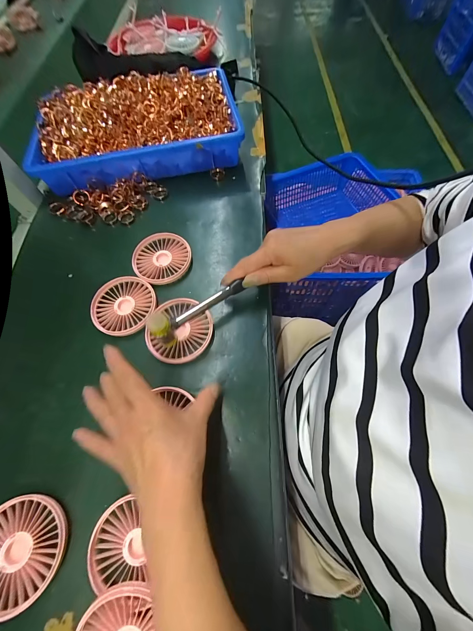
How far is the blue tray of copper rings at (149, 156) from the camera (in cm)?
45.8
